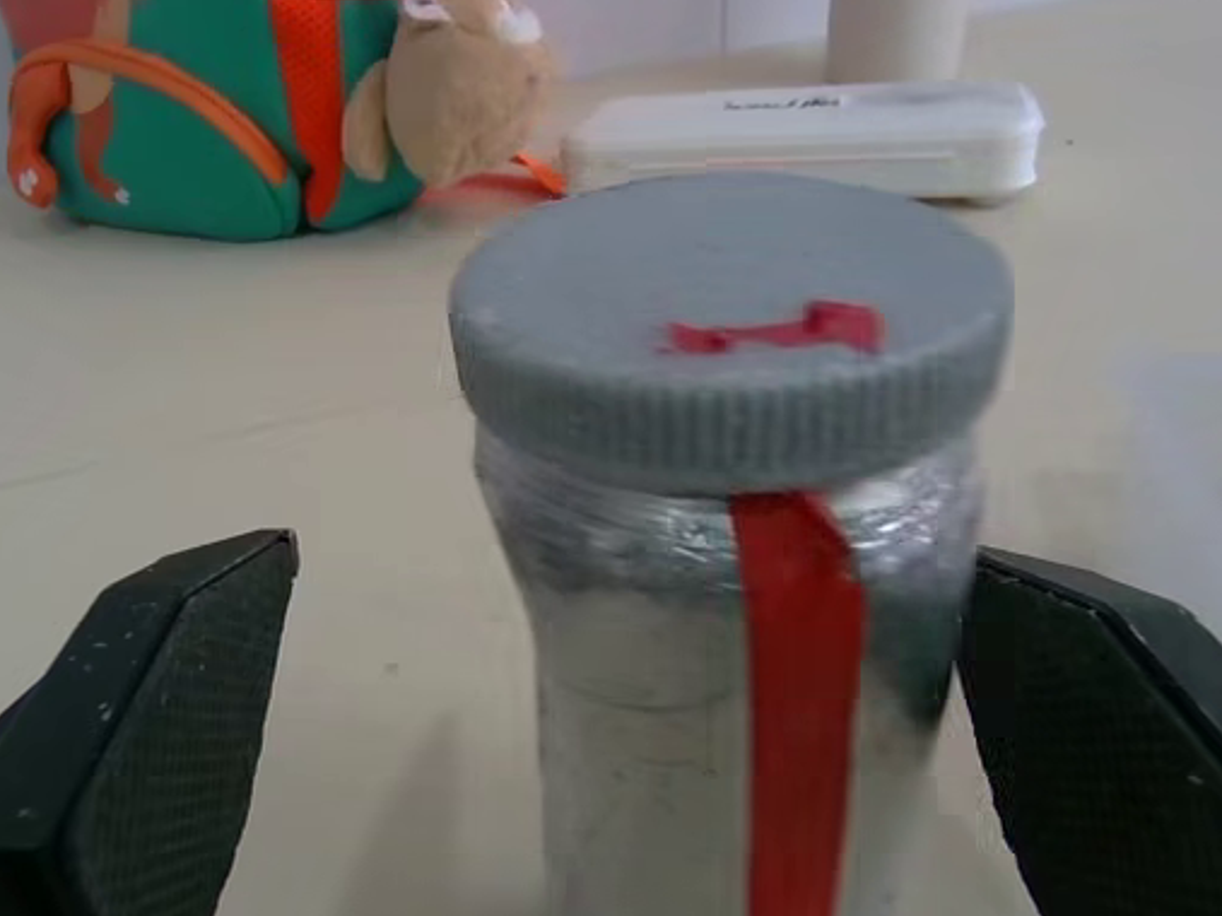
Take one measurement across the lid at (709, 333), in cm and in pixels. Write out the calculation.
Physical size ~ 4.4 cm
Edge pixels: (454, 333), (1008, 333)
Apparent size = 1008 - 454 = 554 px
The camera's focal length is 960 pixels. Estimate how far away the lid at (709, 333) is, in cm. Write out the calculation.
Depth = focal length * physical size / apparent size = 960 * 4.4 / 554 = 7.6 cm
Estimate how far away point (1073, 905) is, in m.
0.076
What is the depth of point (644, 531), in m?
0.073
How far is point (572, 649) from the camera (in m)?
0.084
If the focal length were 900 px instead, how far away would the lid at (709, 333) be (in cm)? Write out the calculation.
Depth = focal length * physical size / apparent size = 900 * 4.4 / 554 = 7.1 cm
